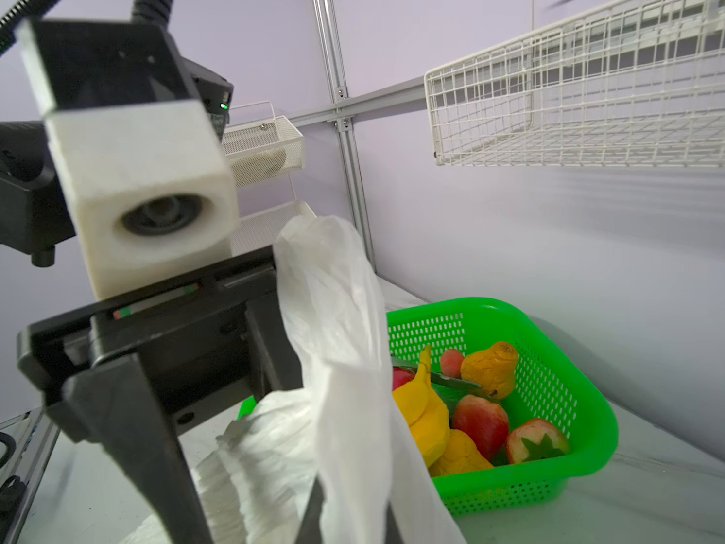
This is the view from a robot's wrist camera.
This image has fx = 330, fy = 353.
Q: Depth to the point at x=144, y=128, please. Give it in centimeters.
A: 6.0 centimetres
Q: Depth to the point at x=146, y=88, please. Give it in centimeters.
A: 6.1 centimetres
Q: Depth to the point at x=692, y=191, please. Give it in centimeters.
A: 32.0 centimetres
